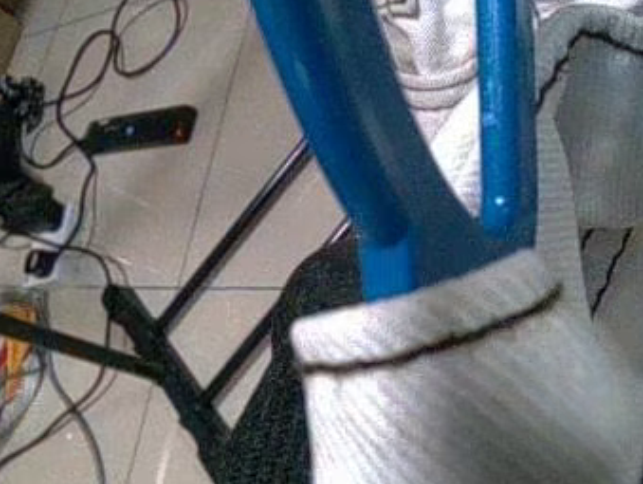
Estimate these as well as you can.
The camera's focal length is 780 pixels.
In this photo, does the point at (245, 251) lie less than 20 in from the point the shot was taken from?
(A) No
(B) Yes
A
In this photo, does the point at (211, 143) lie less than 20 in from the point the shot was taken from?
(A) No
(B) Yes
A
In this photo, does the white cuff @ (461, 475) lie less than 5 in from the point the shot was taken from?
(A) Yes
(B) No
A
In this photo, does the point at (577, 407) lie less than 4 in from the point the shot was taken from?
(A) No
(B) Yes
B
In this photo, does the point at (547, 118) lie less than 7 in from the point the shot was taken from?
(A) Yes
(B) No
A
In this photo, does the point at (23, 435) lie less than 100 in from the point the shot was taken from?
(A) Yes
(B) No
A
